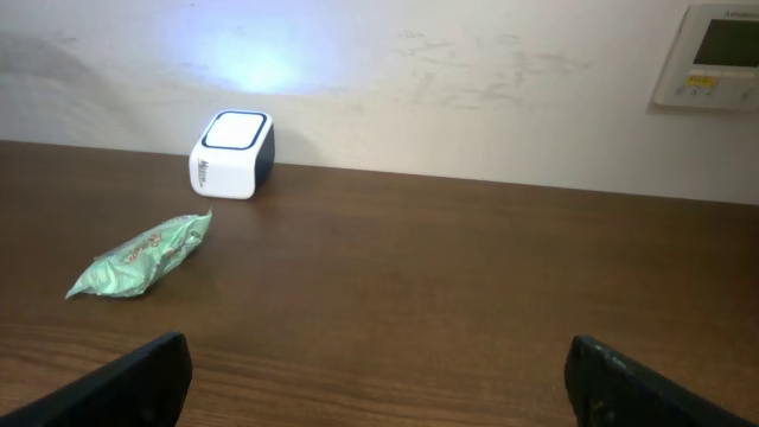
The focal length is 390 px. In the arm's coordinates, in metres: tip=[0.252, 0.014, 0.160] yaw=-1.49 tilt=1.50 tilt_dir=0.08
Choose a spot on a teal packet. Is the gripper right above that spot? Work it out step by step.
Teal packet: pixel (127, 268)
Where the gripper would land: below the picture
Offset right in the picture: about -0.209 m
Offset up in the picture: about 0.196 m
Picture right, in the arm's axes = (cos(yaw), sin(yaw)) = (cos(-1.49), sin(-1.49)) = (0.081, -0.997)
Picture up, in the arm's axes = (-sin(yaw), cos(yaw)) = (0.997, 0.081)
Move = offset right * picture right + offset up * picture up = -0.209 * (0.081, -0.997) + 0.196 * (0.997, 0.081) = (0.178, 0.224) m
Goal = tip + move = (0.252, 0.014) + (0.178, 0.224) = (0.430, 0.238) m
Distance to move = sqrt(0.178^2 + 0.224^2) = 0.286 m
Lined up (within 0.02 m)? 0.286 >= 0.02, so no
